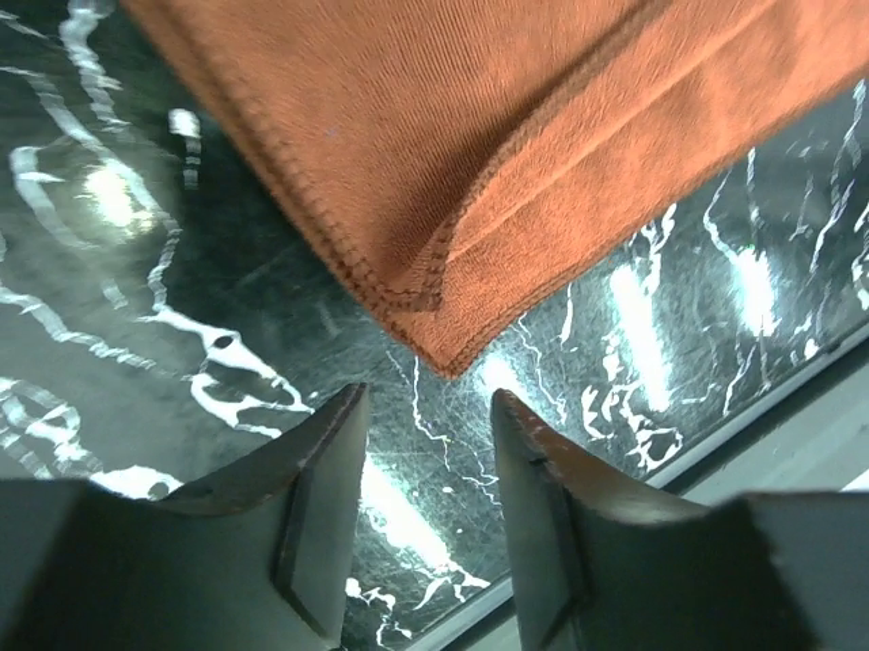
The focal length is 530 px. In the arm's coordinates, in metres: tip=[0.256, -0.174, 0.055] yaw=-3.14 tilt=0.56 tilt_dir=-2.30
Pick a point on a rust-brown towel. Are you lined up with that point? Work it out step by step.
Rust-brown towel: at (463, 149)
Spot straight below the gripper: (384, 336)
Gap right in the picture ≈ 0.026 m
Gap up in the picture ≈ 0.062 m
Picture right, in the arm's axes = (cos(yaw), sin(yaw)) = (cos(-3.14), sin(-3.14)) = (-1.000, -0.002)
Picture up, in the arm's axes = (-sin(yaw), cos(yaw)) = (0.002, -1.000)
Move = gap right × picture right + gap up × picture up = 0.026 × (-1.000, -0.002) + 0.062 × (0.002, -1.000) = (-0.026, -0.062) m
New position = tip + move = (0.256, -0.174) + (-0.026, -0.062) = (0.230, -0.236) m
Length of the move = √((-0.026)² + (-0.062)²) = 0.067 m
Lined up (within 0.02 m)? 0.067 ≥ 0.02, so no
